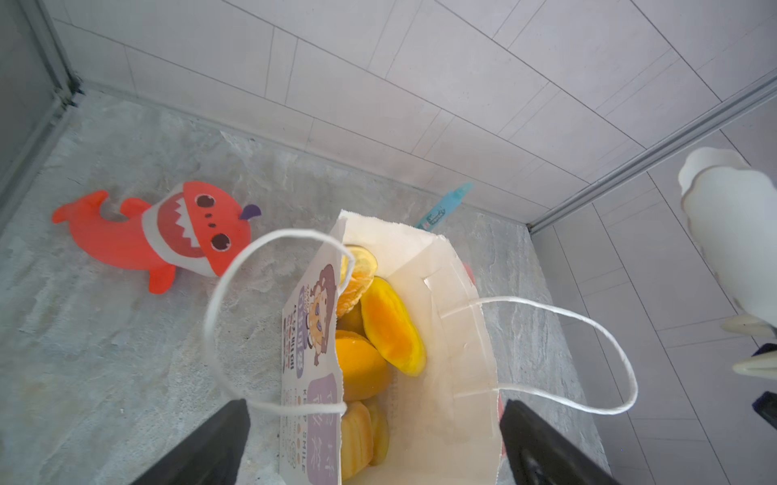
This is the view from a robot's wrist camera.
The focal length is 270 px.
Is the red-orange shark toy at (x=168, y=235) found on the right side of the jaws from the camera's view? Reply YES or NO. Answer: NO
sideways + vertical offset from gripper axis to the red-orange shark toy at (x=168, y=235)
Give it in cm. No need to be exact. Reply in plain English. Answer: In the gripper's frame, pointing the fingers straight at the red-orange shark toy at (x=168, y=235) calls for a shift of 26cm left and 5cm down.
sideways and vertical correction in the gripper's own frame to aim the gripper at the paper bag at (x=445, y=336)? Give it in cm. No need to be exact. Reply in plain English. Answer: Aligning the claw with the paper bag at (x=445, y=336) in the gripper frame takes 7cm right and 12cm down.
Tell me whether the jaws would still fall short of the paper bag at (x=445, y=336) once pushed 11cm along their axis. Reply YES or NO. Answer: YES
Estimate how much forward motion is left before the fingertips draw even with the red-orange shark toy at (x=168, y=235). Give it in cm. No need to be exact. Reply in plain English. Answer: Counting only the direction the gripper points, the red-orange shark toy at (x=168, y=235) is ahead of the jaw tips by 25cm.
